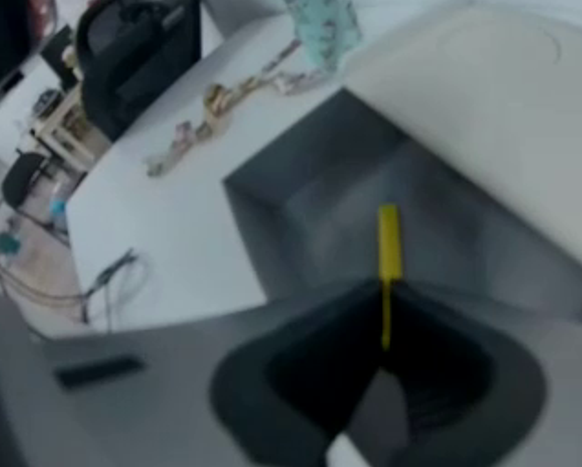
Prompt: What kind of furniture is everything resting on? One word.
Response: Table

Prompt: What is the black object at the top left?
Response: An office chair

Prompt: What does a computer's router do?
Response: Forwards data between networks

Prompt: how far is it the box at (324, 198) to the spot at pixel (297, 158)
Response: Roughly 3.8cm.

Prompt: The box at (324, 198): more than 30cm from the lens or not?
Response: No.

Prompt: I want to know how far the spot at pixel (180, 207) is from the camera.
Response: 32.5cm from the camera.

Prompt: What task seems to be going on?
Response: The gripper seems to be moving a thin yellow object into or out of a grey box.

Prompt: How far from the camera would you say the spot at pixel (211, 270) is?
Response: Maybe 25.8cm.

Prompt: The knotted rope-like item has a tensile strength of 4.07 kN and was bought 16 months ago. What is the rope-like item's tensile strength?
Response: Its tensile strength is 4.07 kN.

